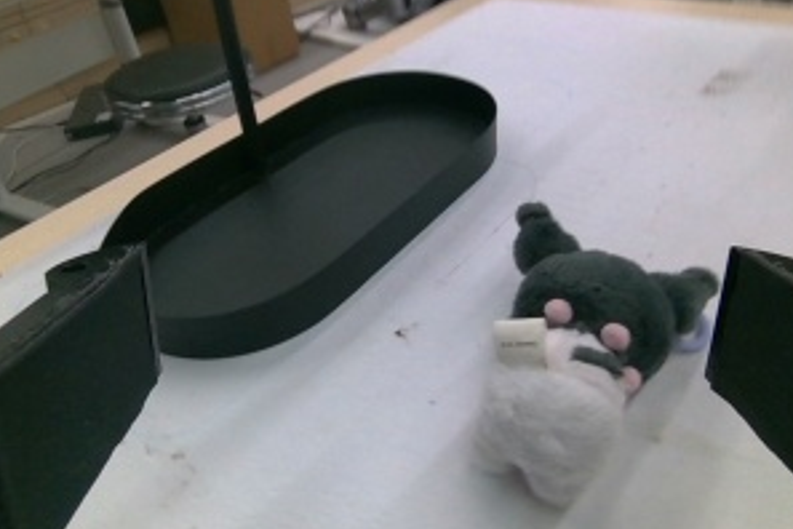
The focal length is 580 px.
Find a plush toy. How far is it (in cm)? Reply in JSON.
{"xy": [604, 313], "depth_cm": 21.4}
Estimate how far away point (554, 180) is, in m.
0.376
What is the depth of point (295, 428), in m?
0.252
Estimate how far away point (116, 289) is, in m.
0.079
